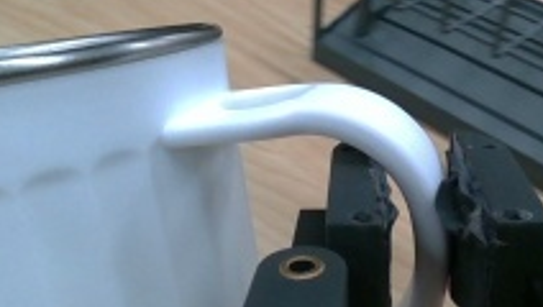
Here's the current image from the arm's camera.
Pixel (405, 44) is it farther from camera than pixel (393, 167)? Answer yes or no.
yes
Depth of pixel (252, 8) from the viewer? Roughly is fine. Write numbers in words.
thirty-six centimetres
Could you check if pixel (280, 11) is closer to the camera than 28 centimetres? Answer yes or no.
no
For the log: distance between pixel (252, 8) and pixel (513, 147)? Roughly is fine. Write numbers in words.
nineteen centimetres
